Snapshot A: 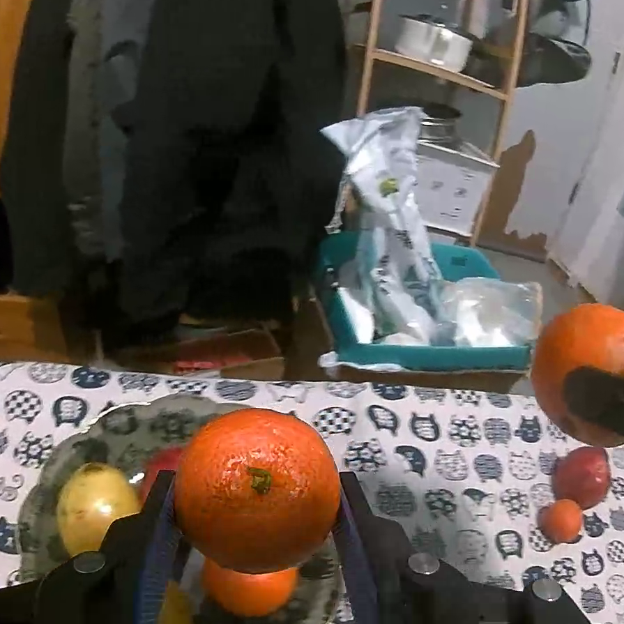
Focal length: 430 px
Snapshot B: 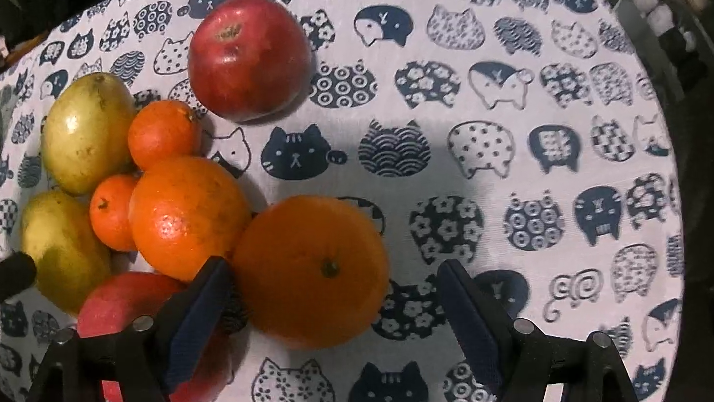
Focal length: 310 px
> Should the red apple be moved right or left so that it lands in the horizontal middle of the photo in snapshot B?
Right.
